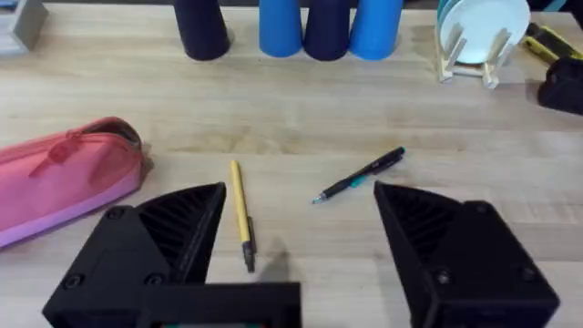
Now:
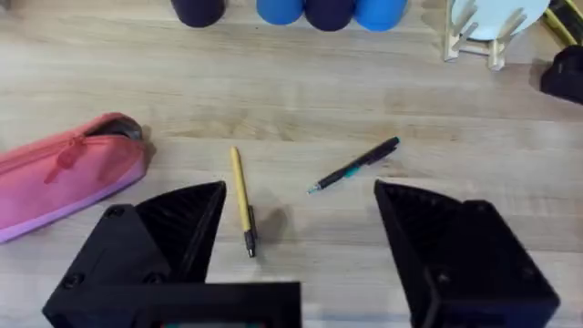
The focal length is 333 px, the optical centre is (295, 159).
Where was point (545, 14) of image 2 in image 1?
[527, 41]
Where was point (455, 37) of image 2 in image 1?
[447, 60]
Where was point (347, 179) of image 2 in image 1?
[353, 188]
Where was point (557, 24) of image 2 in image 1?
[541, 48]
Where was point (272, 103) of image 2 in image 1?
[274, 121]
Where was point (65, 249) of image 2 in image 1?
[41, 267]
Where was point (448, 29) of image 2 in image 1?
[439, 55]
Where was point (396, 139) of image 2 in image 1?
[401, 149]
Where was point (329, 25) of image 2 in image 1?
[327, 55]
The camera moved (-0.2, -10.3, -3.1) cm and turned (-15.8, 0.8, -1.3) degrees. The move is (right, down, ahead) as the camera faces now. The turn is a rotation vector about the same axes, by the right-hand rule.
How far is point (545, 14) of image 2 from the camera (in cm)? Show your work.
Same point in image 1: (527, 41)
Lens distortion: small
With the camera's turn undone = (527, 41) rotated by (15.8, -0.8, 1.3) degrees = (559, -68)
Parallax in y = -68 - 14 = -82 px
Pixels from centre = -68 - 159 = -227 px
Depth = (focal length × move down - pixels from centre × move ahead) / parallax = (333 × (-10.3) - (-227) × (-3.1)) / (-82) = (-3429.9 - 703.7) / (-82) = -4133.6 / (-82) = 50.4 cm
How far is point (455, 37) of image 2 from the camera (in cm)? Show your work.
Same point in image 1: (447, 60)
Lens distortion: small
With the camera's turn undone = (447, 60) rotated by (15.8, -0.8, 1.3) degrees = (465, -47)
Parallax in y = -47 - 37 = -84 px
Pixels from centre = -47 - 159 = -206 px
Depth = (focal length × move down - pixels from centre × move ahead) / parallax = (333 × (-10.3) - (-206) × (-3.1)) / (-84) = (-3429.9 - 638.6) / (-84) = -4068.5 / (-84) = 48.4 cm
